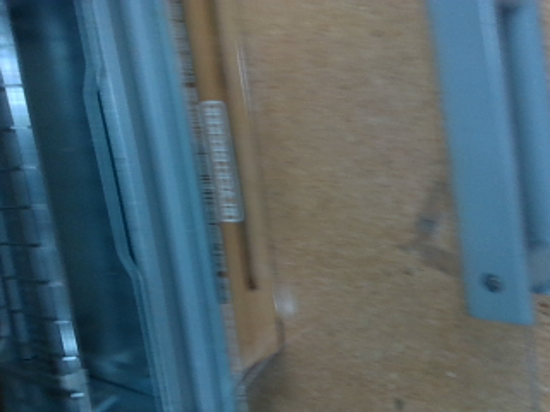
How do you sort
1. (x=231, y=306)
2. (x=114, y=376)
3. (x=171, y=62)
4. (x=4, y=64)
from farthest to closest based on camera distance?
(x=114, y=376) > (x=231, y=306) > (x=171, y=62) > (x=4, y=64)

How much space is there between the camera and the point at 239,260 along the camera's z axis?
0.317m

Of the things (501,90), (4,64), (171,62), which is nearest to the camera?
(501,90)

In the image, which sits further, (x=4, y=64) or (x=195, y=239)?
(x=195, y=239)

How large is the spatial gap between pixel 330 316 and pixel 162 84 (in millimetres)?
163

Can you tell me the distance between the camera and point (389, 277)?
28.4 cm

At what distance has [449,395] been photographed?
273mm

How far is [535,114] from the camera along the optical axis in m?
0.206

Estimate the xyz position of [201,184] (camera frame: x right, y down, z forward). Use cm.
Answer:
(-4.2, -1.1, 27.0)

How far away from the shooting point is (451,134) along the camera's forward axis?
0.187m

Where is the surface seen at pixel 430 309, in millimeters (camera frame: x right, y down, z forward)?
(76, 54, 272)

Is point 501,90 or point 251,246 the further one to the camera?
point 251,246

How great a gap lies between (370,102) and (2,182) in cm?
18.2

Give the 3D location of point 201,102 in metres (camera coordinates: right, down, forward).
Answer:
(-0.040, -0.051, 0.259)

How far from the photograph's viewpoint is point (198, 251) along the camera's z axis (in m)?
0.277

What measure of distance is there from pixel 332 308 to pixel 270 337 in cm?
5.0

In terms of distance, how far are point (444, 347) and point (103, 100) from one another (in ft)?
0.707

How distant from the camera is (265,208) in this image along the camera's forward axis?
333 mm

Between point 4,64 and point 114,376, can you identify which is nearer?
point 4,64

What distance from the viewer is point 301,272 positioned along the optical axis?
0.324 meters

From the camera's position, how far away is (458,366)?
0.877 ft

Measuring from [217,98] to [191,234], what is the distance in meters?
0.080

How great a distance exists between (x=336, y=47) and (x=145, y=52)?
0.099m
